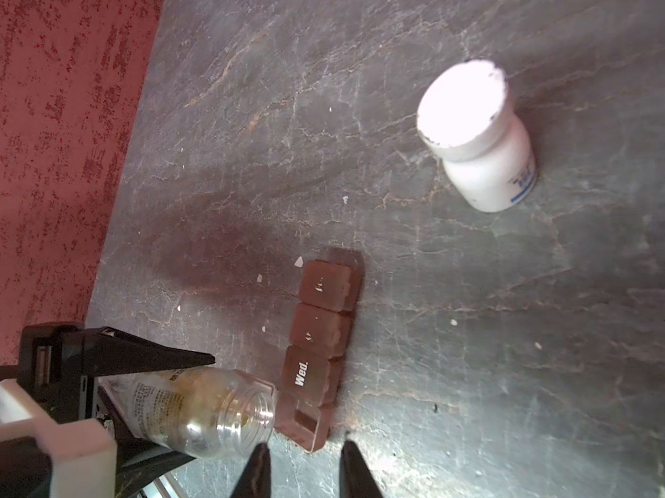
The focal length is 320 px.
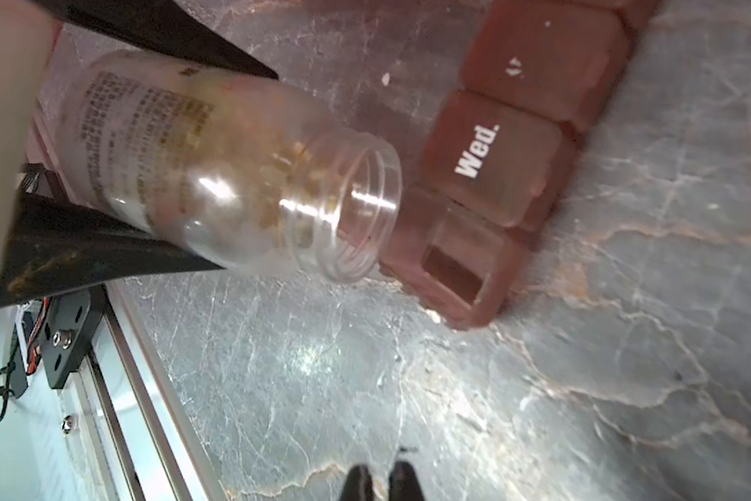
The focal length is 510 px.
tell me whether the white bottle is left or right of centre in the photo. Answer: left
